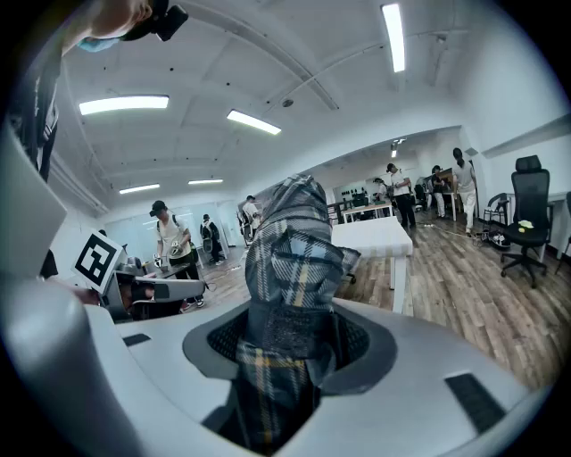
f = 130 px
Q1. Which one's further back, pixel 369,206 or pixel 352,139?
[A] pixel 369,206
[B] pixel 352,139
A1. A

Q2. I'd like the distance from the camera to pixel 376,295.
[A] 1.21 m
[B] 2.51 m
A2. A

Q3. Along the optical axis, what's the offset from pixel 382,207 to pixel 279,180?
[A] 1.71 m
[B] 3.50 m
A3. A

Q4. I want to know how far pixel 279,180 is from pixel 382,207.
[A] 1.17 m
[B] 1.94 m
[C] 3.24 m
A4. C

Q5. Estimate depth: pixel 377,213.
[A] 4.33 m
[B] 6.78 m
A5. A

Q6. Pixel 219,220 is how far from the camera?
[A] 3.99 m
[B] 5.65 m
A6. B

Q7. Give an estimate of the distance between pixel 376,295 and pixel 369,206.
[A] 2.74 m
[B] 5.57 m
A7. A

